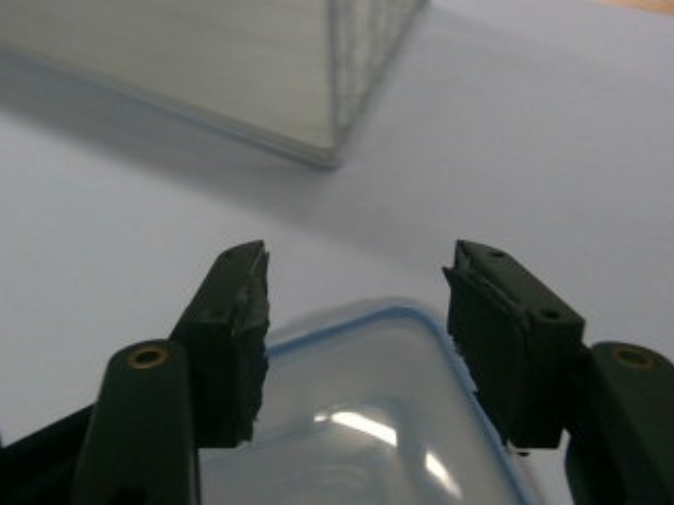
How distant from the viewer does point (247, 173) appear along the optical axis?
0.863 feet

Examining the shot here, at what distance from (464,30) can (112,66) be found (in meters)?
0.240

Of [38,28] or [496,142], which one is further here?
[38,28]

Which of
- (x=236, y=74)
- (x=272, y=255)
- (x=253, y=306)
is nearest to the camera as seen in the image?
(x=253, y=306)

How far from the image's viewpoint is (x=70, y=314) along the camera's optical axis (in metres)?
0.228

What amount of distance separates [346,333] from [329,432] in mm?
45

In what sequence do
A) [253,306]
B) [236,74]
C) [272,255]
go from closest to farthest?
[253,306]
[272,255]
[236,74]

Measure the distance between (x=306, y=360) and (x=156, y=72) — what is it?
210mm

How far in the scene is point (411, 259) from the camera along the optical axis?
23.8 centimetres

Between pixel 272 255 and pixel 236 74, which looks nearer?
pixel 272 255

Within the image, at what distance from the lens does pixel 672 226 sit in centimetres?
24.7

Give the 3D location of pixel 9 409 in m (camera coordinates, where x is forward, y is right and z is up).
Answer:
(0.208, -0.153, -0.074)

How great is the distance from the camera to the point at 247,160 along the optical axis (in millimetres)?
267

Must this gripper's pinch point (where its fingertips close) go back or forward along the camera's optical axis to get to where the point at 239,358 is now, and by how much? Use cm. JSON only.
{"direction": "back", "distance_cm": 3.9}

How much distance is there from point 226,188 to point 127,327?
9.2cm

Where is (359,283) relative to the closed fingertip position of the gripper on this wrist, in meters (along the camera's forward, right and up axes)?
(0.119, 0.006, -0.009)

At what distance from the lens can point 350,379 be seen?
21.1 cm

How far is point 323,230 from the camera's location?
245mm

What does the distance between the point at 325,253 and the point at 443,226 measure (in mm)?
65

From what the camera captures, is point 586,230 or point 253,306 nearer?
point 253,306

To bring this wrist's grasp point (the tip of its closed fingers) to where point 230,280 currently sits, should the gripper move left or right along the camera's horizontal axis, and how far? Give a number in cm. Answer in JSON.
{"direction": "left", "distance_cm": 2.5}

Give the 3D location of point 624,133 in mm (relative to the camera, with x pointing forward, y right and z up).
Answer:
(276, 170, 71)

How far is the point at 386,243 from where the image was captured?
0.242 metres

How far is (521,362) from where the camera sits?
7.3 centimetres

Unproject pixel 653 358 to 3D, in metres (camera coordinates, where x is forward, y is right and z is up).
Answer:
(0.068, 0.047, -0.016)

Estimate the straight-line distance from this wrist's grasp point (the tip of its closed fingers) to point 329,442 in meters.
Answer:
0.117

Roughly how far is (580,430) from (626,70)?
0.310 meters
